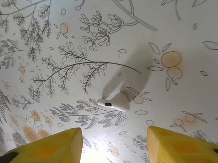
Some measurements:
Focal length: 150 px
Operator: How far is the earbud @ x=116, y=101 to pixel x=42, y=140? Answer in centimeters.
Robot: The distance of the earbud @ x=116, y=101 from pixel x=42, y=140 is about 6.1 cm.
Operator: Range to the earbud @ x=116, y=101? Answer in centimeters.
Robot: The distance between the lens and the earbud @ x=116, y=101 is 12.0 cm.
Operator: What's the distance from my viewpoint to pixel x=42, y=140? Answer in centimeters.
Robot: Pixel x=42, y=140 sits 7.5 cm from the camera.
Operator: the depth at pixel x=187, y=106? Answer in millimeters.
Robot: Along the camera's viewing axis, pixel x=187, y=106 is 106 mm out.
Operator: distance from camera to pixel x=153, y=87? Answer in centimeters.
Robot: The distance between the lens and pixel x=153, y=87 is 11.3 cm.
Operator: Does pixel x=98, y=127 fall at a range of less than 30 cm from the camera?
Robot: yes
